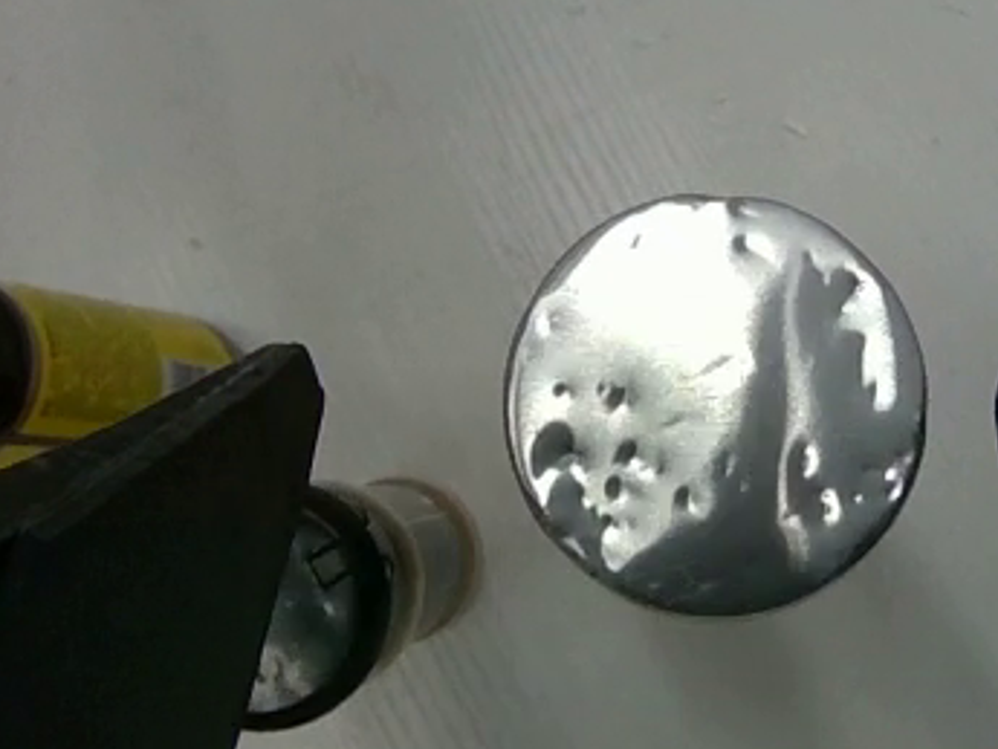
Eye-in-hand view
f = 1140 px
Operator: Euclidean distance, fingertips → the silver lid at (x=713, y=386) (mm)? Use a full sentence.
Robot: The gap between the jaw tips and the silver lid at (x=713, y=386) is about 9 mm.
